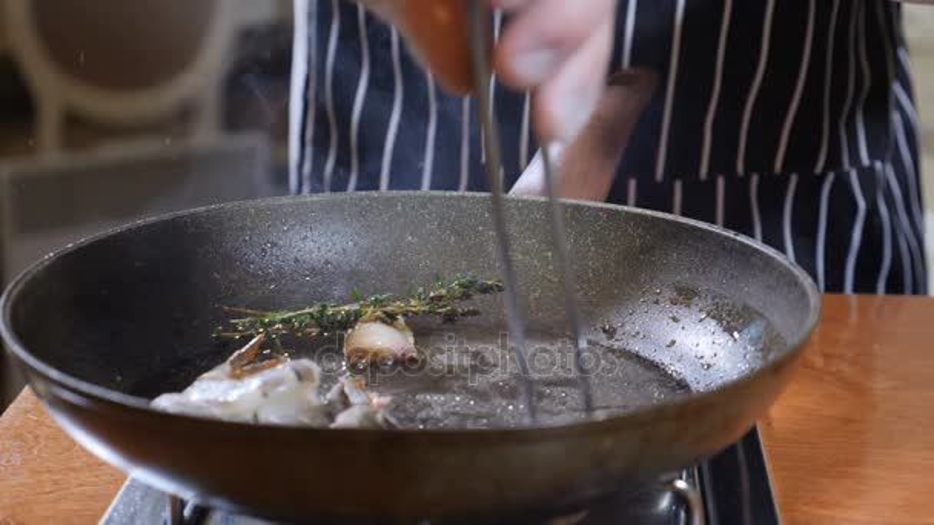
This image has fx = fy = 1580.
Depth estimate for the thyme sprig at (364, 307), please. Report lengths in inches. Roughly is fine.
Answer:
Estimated at 23 in.
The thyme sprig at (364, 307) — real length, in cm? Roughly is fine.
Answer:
Probably 10 cm.
